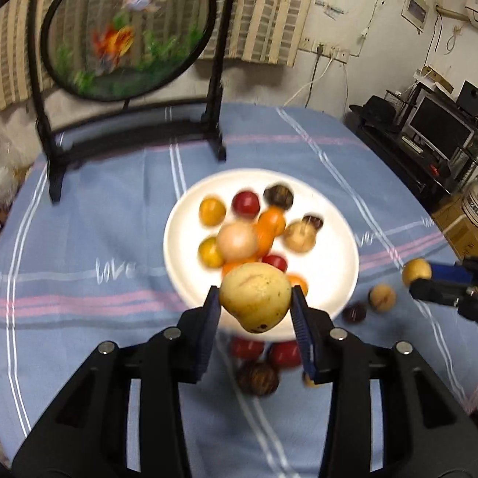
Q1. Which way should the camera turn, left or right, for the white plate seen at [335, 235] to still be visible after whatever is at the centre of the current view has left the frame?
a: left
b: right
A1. b

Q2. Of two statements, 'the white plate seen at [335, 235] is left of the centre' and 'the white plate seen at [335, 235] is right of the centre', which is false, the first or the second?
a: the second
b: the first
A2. b

